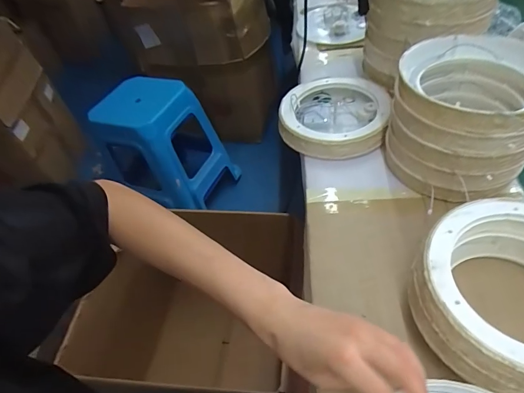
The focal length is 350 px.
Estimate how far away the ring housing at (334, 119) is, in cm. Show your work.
Edges: (278, 119), (388, 119)
Physical size ≈ 21.0 cm
Size in pixels = 388 - 278 = 110 px
Distance from the camera = focal length * physical size / size in pixels = 350 * 21.0 / 110 = 66.8 cm
